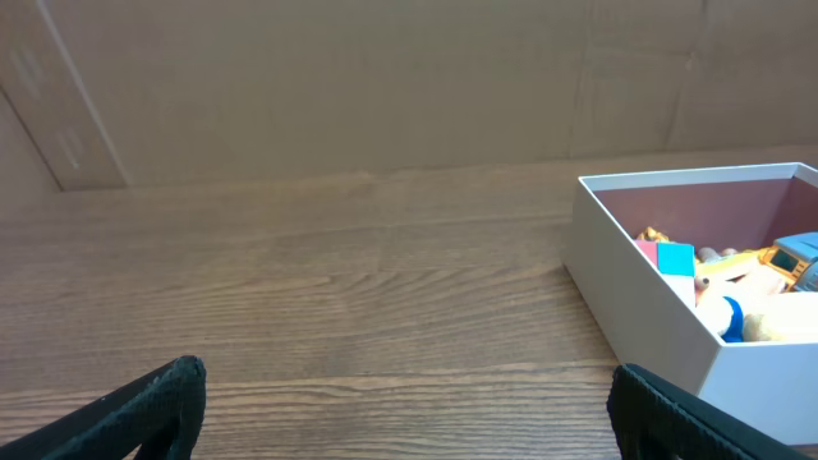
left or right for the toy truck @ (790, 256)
Right.
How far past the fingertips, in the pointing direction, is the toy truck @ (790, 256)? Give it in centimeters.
~18.4 centimeters.
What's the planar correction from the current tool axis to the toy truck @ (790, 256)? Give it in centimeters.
Right 27.0 centimeters, down 7.2 centimeters.
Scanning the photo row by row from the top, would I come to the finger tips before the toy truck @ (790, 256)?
No.
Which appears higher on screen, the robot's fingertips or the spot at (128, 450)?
The robot's fingertips.
